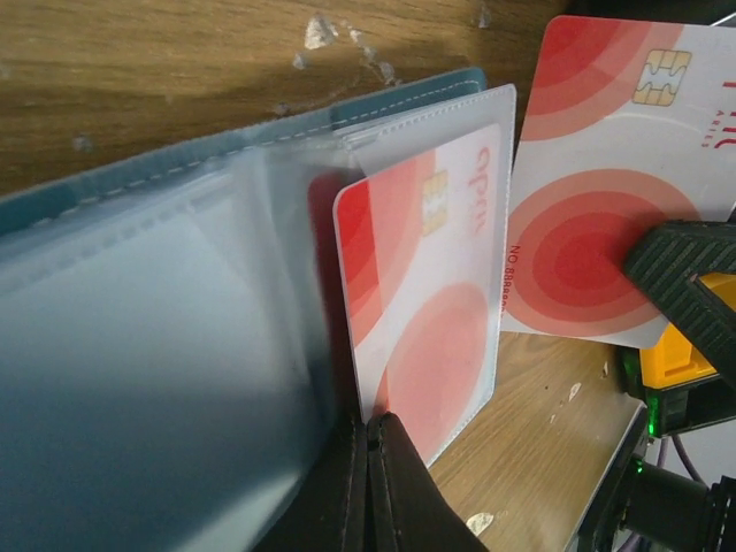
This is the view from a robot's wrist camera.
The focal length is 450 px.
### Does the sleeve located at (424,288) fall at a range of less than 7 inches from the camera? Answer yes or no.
Yes

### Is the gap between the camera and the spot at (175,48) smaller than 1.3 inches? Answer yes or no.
No

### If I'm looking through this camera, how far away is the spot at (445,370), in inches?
4.3

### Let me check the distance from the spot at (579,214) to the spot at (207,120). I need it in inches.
3.7

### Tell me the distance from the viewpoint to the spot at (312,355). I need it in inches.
3.0

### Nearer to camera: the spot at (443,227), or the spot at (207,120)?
spot at (207,120)

